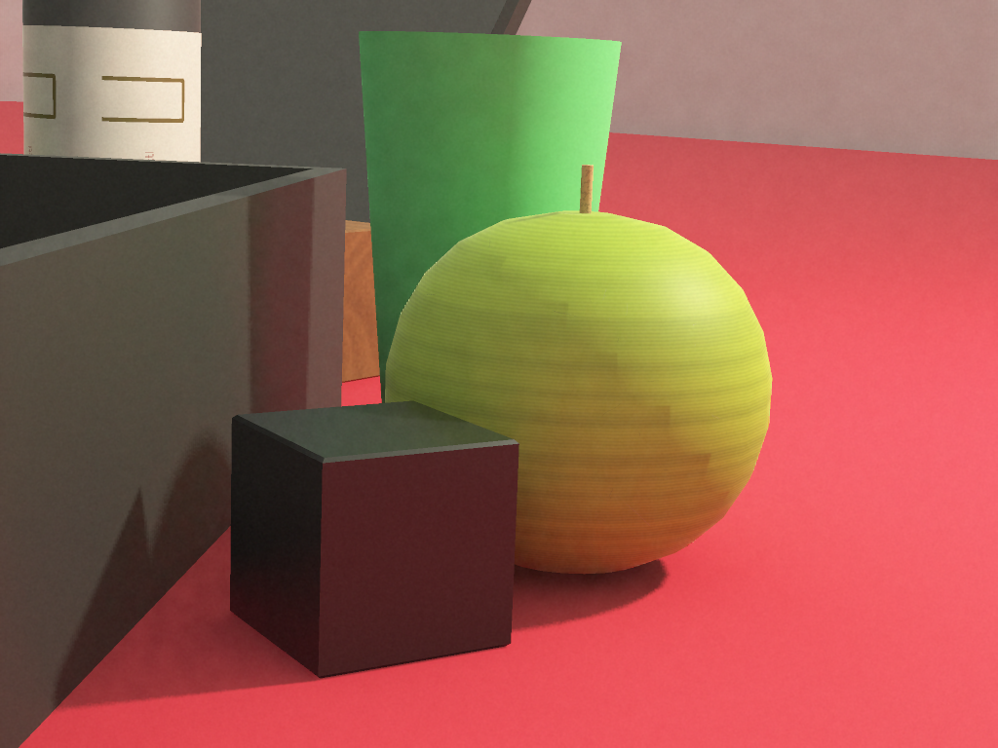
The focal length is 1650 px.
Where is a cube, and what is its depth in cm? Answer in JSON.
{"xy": [372, 534], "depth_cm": 28.7}
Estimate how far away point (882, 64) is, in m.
2.83
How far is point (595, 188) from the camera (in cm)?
40.9
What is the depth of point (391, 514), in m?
0.29
